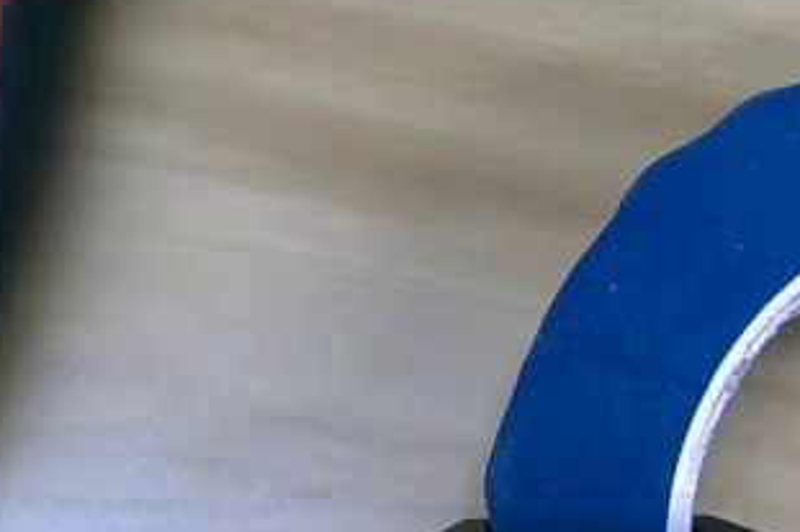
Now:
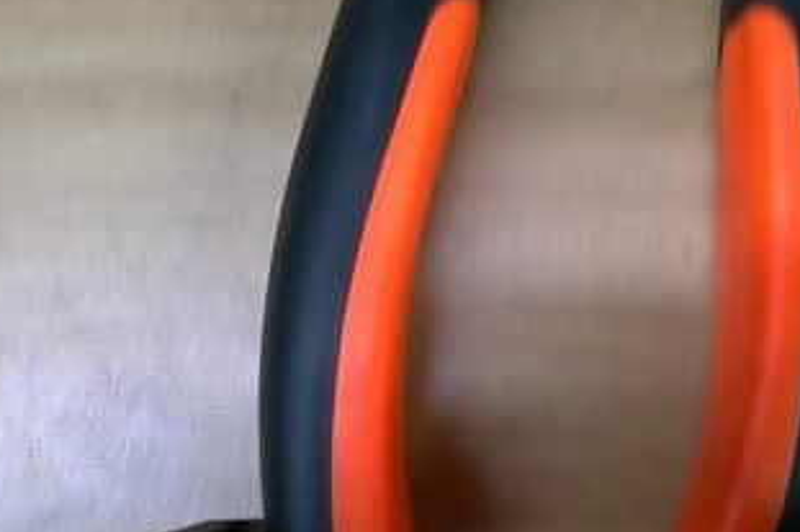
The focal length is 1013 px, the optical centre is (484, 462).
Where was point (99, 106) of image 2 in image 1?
out of view
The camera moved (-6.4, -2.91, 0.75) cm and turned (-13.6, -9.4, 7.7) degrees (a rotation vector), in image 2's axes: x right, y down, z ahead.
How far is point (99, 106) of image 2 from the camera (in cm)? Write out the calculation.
Same point in image 1: out of view, so can't triangulate
Estimated depth ≈ 10.6 cm
